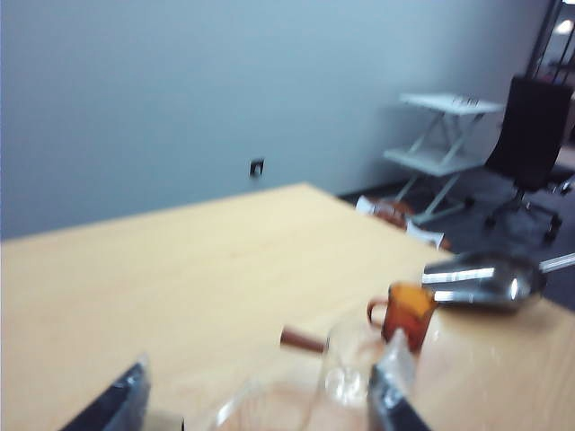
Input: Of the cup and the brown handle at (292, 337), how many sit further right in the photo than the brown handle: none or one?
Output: one
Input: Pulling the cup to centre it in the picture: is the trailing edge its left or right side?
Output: right
